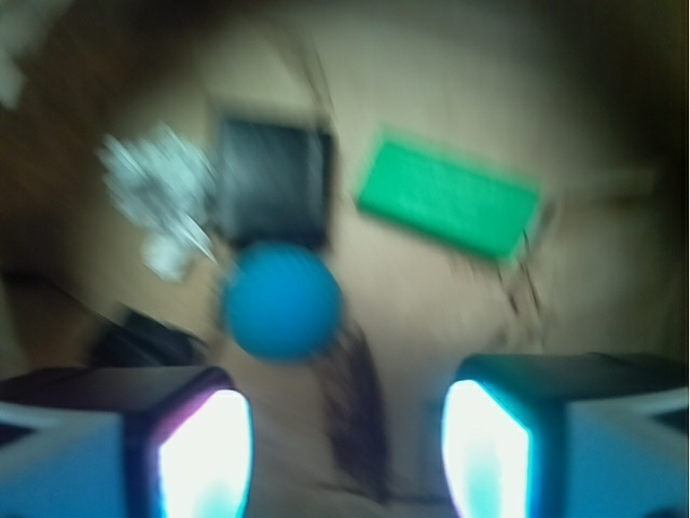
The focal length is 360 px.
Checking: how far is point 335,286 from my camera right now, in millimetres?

123

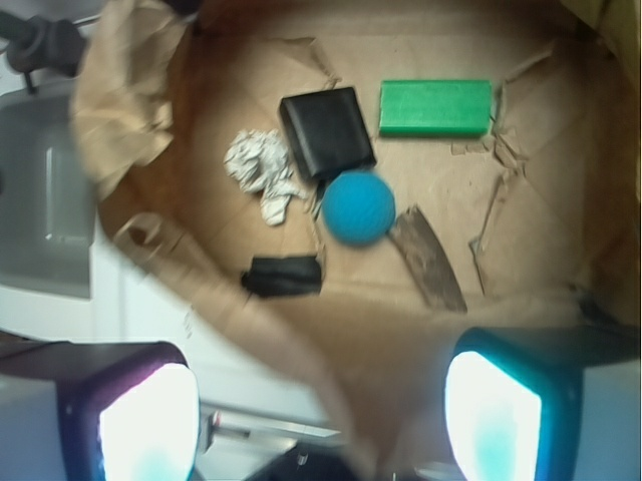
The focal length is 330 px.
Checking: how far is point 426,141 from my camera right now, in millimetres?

192

